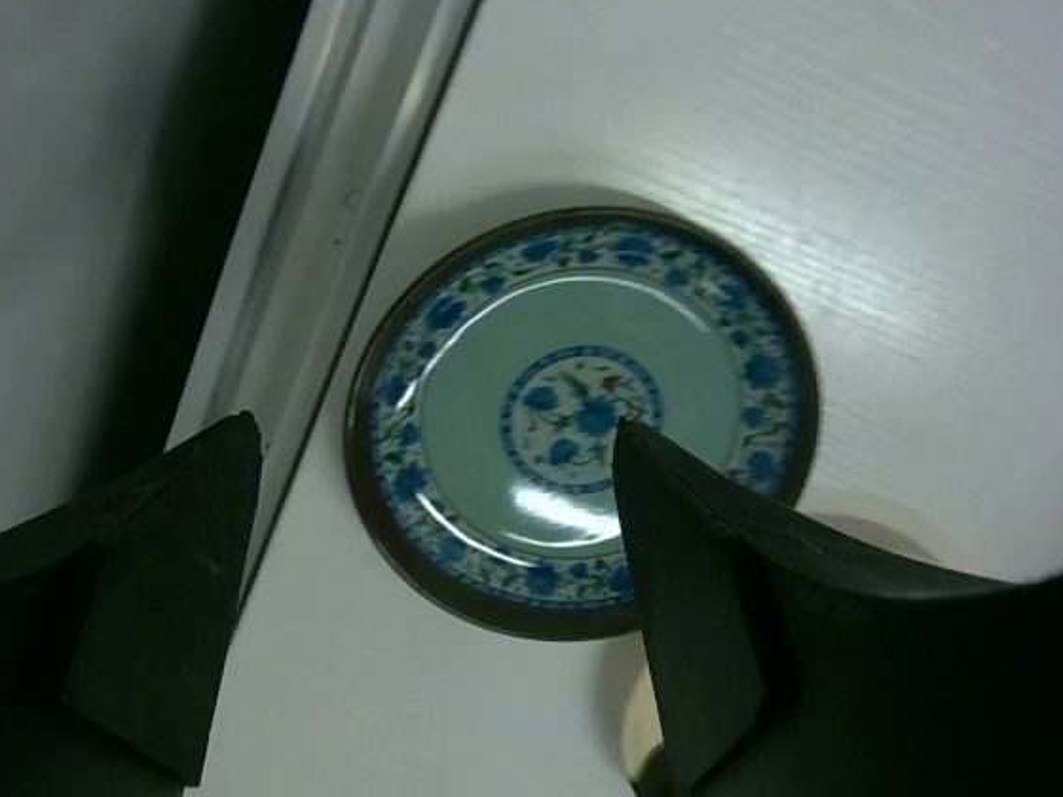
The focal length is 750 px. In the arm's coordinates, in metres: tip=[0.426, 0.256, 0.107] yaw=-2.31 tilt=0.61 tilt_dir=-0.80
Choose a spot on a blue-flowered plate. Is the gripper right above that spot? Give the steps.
Blue-flowered plate: at (574, 321)
Spot straight below the gripper: (439, 335)
Offset right in the picture ≈ 0.042 m
Offset up in the picture ≈ 0.002 m
Picture right, in the arm's axes = (cos(yaw), sin(yaw)) = (cos(-2.31), sin(-2.31)) = (-0.674, -0.739)
Picture up, in the arm's axes = (-sin(yaw), cos(yaw)) = (0.739, -0.674)
Move = offset right × picture right + offset up × picture up = 0.042 × (-0.674, -0.739) + 0.002 × (0.739, -0.674) = (-0.027, -0.032) m
New position = tip + move = (0.426, 0.256) + (-0.027, -0.032) = (0.399, 0.224) m
Length of the move = √((-0.027)² + (-0.032)²) = 0.042 m
Lined up (within 0.02 m)? 0.042 ≥ 0.02, so no
